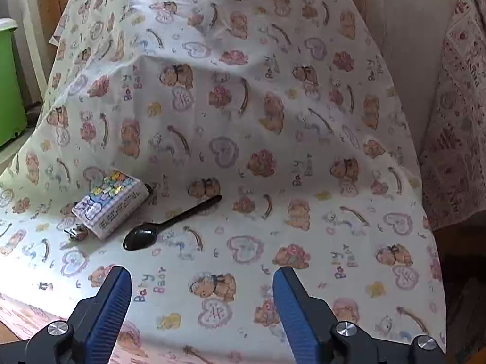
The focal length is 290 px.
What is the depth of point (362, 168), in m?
0.307
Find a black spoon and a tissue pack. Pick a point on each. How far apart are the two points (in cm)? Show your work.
Black spoon: pixel (142, 237), depth ≈ 28.3 cm
Tissue pack: pixel (111, 205), depth ≈ 28.4 cm
Gap in the image plane ≈ 4.5 cm
Depth gap = 28.4 - 28.3 = 0.1 cm
Distance = √(gap in the image plane² + depth gap²) = √(4.5² + 0.1²) = 4.5 cm
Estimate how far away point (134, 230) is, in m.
0.287
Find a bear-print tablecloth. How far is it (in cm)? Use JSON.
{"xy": [250, 172], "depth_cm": 32.5}
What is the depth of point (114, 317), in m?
0.092
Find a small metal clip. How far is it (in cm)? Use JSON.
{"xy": [76, 232], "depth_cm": 29.2}
